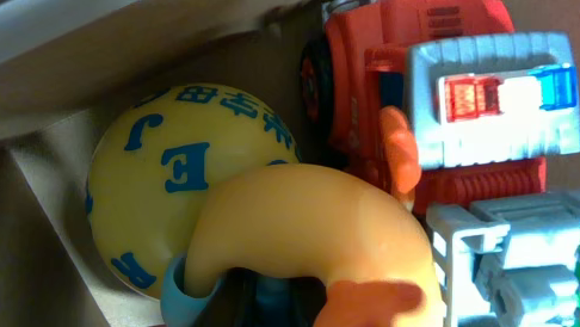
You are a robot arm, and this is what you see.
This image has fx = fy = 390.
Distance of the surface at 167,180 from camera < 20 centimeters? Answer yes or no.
yes
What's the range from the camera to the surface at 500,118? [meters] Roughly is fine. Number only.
0.08
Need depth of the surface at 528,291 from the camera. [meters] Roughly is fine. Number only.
0.08
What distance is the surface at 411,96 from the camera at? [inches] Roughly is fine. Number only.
3
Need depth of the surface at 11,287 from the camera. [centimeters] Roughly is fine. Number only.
12
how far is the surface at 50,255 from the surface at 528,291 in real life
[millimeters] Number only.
146
